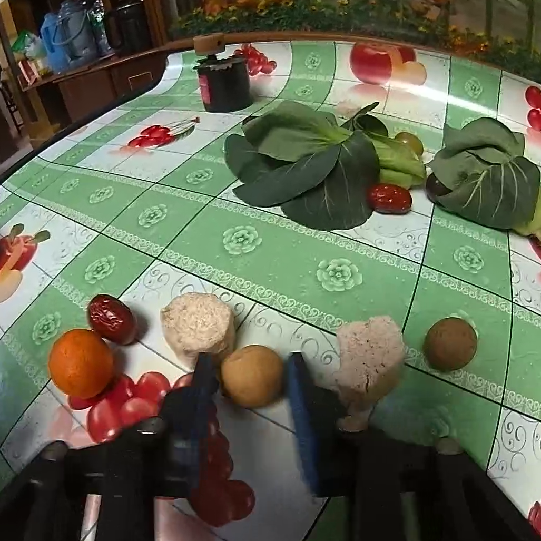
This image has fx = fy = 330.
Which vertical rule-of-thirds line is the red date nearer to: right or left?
Left.
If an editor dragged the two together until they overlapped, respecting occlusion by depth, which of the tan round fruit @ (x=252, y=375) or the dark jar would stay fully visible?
The tan round fruit.
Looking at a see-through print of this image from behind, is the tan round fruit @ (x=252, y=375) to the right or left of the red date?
Left.
